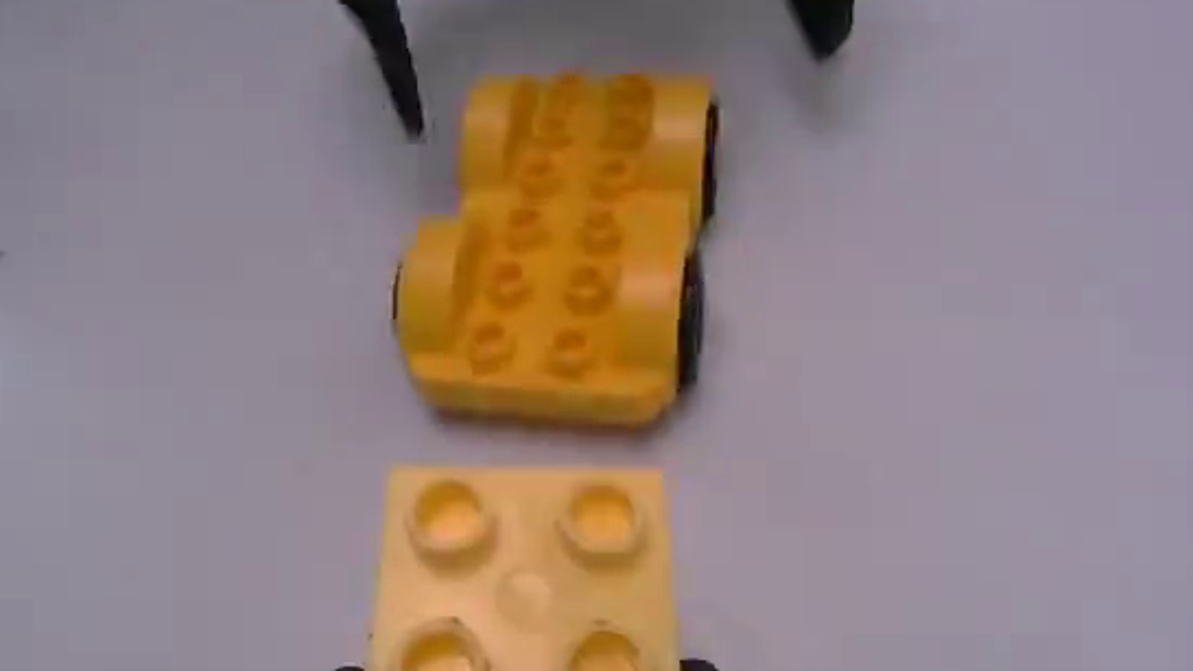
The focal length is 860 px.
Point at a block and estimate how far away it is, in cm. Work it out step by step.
Location: (549, 302)
Opposite edges: (419, 232), (695, 255)
Apparent size = sqrt((695 - 419)^2 + (255 - 232)^2) = 277 px
Actual size: about 5.6 cm
Distance = focal length * actual size / apparent size = 860 * 5.6 / 277 = 17.4 cm
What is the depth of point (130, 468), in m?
0.193
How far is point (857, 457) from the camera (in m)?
0.168
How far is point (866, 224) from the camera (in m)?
0.202
